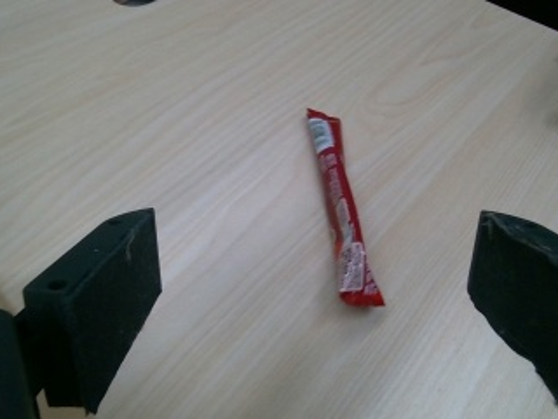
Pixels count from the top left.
is the point at (28, 267) closer than 90 mm to the camera
Answer: no
Out of the point at (75, 114) and the point at (314, 240), which one is the farther away? Answer in a sentence.
Answer: The point at (75, 114) is further away.
Which one's nearer, the point at (269, 276) or the point at (534, 315)? Answer in a sentence.
Answer: The point at (534, 315) is in front.
